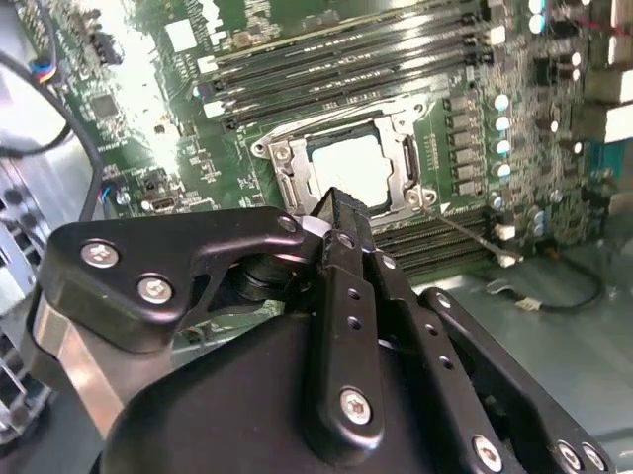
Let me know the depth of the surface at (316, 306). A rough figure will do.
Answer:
9 centimeters
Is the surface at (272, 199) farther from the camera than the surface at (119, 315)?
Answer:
yes
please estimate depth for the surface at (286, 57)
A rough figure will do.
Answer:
21 centimeters
